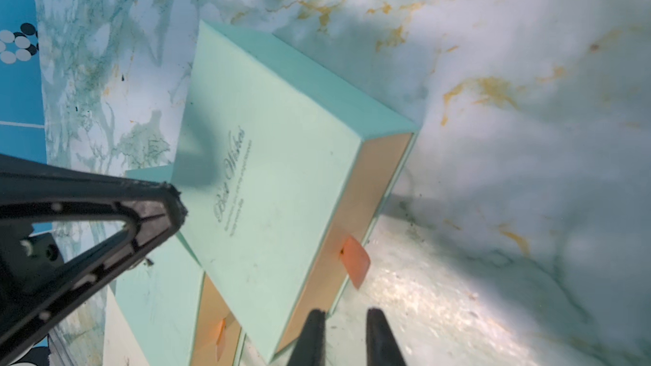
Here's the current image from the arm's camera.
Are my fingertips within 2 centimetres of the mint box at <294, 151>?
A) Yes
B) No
B
